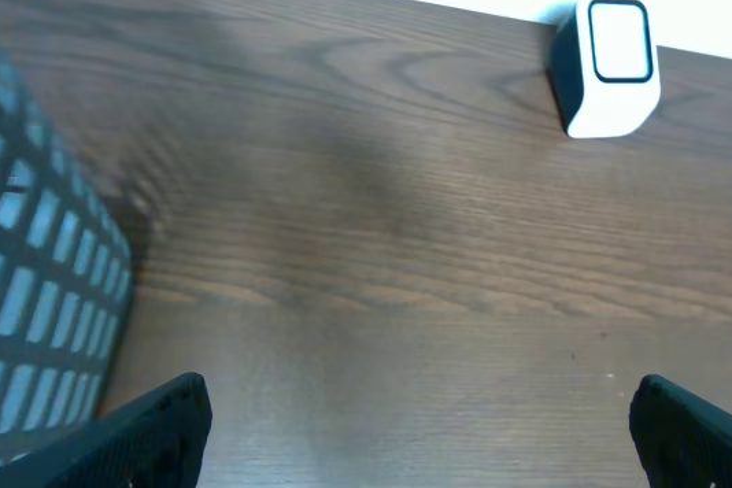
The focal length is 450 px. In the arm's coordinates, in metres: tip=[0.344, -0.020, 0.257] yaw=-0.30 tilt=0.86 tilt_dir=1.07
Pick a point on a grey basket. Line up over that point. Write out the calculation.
Grey basket: pixel (52, 250)
Where the gripper would land: (333, 414)
Gap right in the picture ≈ -0.138 m
Gap up in the picture ≈ 0.062 m
Picture right, in the arm's axes = (cos(yaw), sin(yaw)) = (cos(-0.30), sin(-0.30)) = (0.955, -0.296)
Picture up, in the arm's axes = (-sin(yaw), cos(yaw)) = (0.296, 0.955)
Move = gap right * picture right + gap up * picture up = -0.138 * (0.955, -0.296) + 0.062 * (0.296, 0.955) = (-0.113, 0.100) m
New position = tip + move = (0.344, -0.020) + (-0.113, 0.100) = (0.231, 0.080) m
Distance to move = sqrt((-0.113)^2 + 0.100^2) = 0.151 m
Lined up before the move (within 0.02 m)? 0.151 >= 0.02, so no
